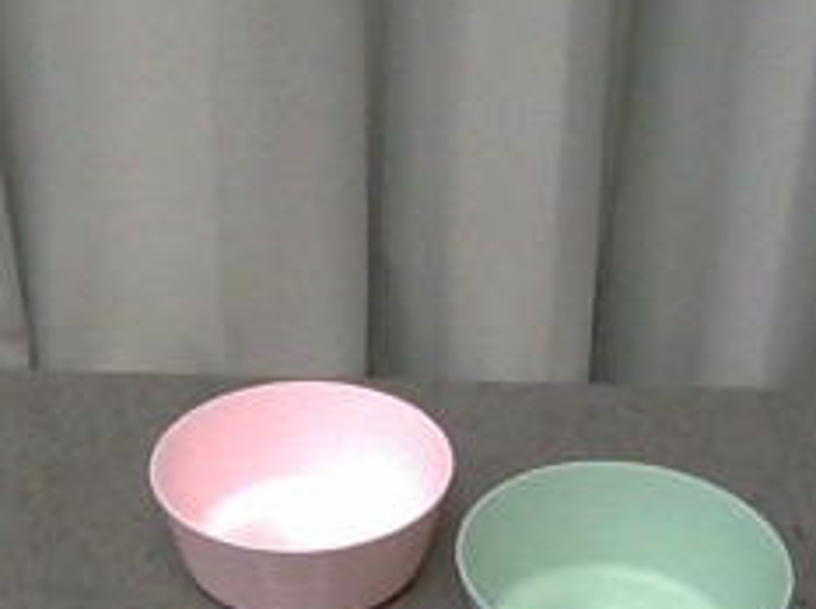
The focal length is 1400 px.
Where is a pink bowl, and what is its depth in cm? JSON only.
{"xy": [299, 488], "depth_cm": 60.9}
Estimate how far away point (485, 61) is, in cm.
63.2
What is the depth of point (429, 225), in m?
0.692
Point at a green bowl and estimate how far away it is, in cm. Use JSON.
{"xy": [625, 582], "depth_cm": 55.1}
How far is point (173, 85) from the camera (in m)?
0.630
